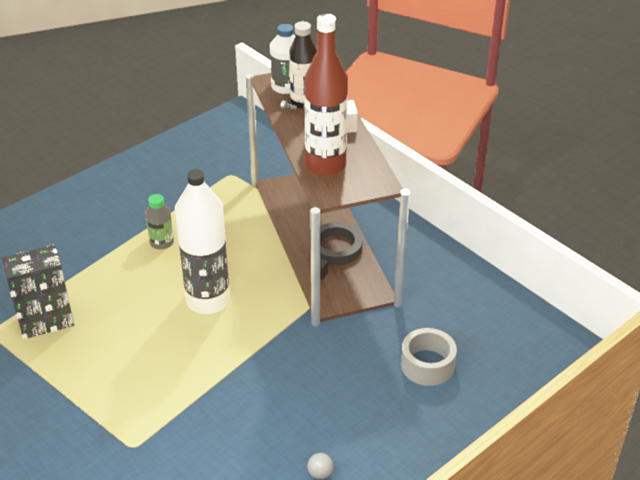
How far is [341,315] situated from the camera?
2064 mm

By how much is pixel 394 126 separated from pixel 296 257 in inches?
34.63

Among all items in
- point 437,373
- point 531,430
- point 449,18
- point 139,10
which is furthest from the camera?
point 139,10

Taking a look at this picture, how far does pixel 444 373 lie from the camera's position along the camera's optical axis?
192.7 centimetres

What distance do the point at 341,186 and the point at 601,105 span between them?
218.1cm

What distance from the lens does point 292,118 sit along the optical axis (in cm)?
207.6

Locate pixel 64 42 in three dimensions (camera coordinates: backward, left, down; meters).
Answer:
(-4.157, 0.999, -0.772)

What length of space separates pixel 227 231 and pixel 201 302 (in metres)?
0.248

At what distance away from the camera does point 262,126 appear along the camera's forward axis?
2.542 m

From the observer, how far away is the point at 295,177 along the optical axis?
2380 mm

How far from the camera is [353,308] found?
2072 millimetres

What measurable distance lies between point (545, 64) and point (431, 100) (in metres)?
1.158

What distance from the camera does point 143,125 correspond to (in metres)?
3.741

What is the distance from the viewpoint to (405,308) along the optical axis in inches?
82.10

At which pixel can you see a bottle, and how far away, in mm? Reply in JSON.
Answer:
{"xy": [159, 223], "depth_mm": 2164}

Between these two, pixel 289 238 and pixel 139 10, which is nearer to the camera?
pixel 289 238

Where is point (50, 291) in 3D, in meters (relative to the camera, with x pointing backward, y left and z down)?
(-1.970, 0.499, 0.095)

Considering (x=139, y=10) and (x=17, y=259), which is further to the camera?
(x=139, y=10)
